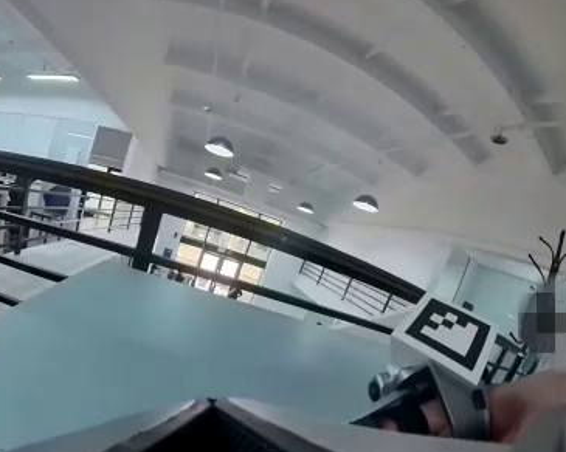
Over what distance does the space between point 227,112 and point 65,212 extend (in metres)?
3.800

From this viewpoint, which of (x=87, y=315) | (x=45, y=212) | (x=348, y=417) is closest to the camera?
(x=87, y=315)

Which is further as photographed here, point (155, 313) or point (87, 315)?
point (155, 313)

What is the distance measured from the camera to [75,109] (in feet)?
11.945

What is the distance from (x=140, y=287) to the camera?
0.487 m

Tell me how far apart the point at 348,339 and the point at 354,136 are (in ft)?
15.942

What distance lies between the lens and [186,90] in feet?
14.434

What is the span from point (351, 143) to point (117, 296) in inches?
213.92

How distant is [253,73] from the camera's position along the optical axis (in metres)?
3.896

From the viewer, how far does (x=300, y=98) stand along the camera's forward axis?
170.00 inches

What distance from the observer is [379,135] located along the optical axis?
470.1cm

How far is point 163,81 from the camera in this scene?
3811 mm

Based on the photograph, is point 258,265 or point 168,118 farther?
point 258,265

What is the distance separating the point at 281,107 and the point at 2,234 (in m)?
4.807

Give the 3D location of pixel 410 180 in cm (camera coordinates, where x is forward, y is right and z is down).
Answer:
(567.5, 297.8, -113.1)

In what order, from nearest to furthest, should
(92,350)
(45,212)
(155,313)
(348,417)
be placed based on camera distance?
(92,350) → (348,417) → (155,313) → (45,212)

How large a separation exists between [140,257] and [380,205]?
6.375 metres

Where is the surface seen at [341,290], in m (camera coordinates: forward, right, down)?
(6.104, 1.567, 1.597)

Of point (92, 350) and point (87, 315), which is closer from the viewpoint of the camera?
point (92, 350)

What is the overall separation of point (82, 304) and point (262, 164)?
666.0 centimetres

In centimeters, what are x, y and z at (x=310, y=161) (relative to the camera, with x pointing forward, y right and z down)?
(613.7, 71.2, -159.1)

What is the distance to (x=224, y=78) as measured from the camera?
4046mm

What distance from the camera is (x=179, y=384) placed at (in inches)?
9.03
